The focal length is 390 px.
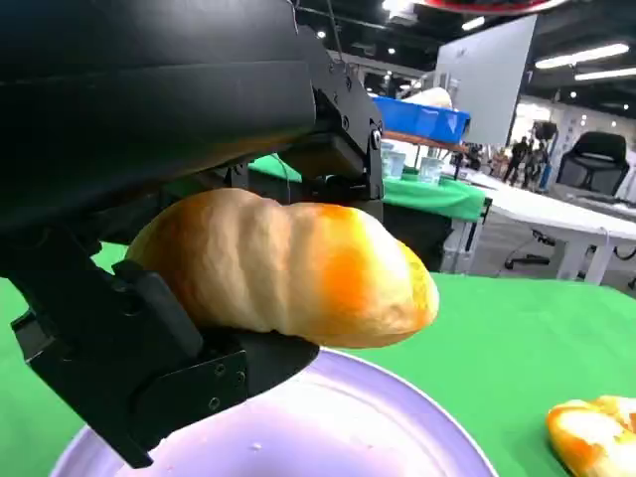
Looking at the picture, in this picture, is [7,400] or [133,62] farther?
[7,400]

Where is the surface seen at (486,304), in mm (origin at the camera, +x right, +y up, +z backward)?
(193, -77, -463)

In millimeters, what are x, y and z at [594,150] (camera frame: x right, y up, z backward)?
(1919, 636, -2739)

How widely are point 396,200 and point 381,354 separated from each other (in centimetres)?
54.6

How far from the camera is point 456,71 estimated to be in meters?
1.38

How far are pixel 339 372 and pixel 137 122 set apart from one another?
0.22 metres

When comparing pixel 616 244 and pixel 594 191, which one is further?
pixel 594 191

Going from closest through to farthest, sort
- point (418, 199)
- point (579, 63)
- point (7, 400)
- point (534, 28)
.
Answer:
point (7, 400)
point (418, 199)
point (534, 28)
point (579, 63)

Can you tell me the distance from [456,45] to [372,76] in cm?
347.6

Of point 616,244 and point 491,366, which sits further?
point 616,244

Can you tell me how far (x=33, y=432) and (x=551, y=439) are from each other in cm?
28.7

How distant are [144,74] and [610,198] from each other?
3037 millimetres

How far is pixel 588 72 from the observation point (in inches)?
169.29

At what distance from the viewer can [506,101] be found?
1.13 metres

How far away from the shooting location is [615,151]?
264.3 cm

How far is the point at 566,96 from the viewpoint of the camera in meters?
4.47

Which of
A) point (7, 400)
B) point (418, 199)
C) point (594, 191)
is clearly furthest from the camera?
point (594, 191)

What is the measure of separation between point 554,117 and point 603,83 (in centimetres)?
67.3

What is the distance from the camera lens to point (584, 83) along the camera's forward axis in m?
4.37

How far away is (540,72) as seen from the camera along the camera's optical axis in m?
4.37

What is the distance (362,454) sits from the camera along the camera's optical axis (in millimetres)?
208

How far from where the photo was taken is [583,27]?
13.364 ft

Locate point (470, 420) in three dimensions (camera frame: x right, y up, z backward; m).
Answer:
(0.097, -0.120, -0.257)
